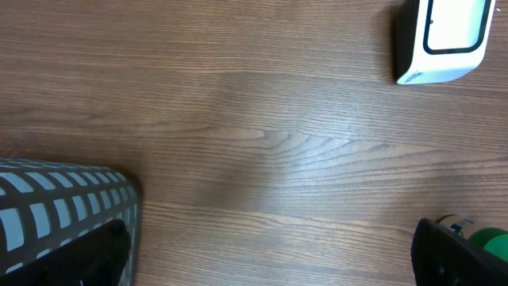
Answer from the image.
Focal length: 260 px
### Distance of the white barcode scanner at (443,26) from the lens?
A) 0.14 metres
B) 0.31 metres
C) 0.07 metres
B)

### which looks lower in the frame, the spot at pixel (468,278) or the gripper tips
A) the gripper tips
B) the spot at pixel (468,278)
B)

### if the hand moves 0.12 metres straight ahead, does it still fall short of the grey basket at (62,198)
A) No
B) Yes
A)

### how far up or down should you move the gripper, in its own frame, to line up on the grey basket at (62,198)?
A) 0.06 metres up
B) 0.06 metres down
B)

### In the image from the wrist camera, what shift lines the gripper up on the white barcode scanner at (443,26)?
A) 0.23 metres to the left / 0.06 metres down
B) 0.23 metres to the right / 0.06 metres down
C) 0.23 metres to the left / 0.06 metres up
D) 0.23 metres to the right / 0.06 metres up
D)

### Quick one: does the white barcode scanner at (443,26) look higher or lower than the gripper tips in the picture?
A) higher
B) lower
A)

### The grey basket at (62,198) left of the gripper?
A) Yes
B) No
A)

